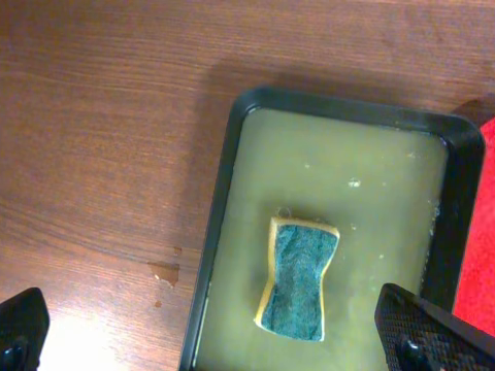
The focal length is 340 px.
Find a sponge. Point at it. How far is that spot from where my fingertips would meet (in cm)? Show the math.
Where the fingertips would meet: pixel (211, 304), depth ≈ 9.5 cm
Sponge: pixel (303, 240), depth ≈ 26.9 cm
Ahead = object depth - fingertip depth = 26.9 - 9.5 = 17.4 cm
Right of the fingertips ≈ 7.2 cm
Down from the fingertips ≈ 1.0 cm
Distance = √(ahead² + right² + down²) = √(17.4² + 7.2² + 1.0²) = 18.9 cm
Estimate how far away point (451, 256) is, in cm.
25.0
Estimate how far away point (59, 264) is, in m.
0.333
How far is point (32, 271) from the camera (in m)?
0.338
